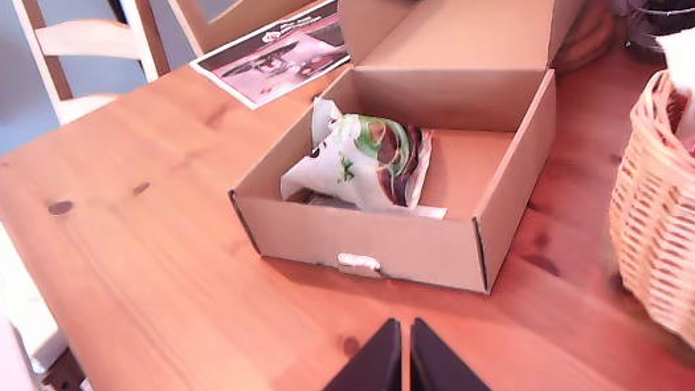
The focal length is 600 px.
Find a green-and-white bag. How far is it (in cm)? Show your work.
Pixel: (367, 162)
Endpoints: (312, 151), (424, 181)
Span in pixels = sqrt((424 - 312)**2 + (181 - 151)**2) = 116 px
True span ~ 9.1 cm
Distance from the camera = focal length * true span / span in pixels = 600 * 9.1 / 116 = 47.1 cm
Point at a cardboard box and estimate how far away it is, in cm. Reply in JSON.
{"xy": [400, 241], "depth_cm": 38.8}
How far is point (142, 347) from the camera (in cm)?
43.2
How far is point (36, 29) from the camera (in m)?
1.058
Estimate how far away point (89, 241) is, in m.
0.551
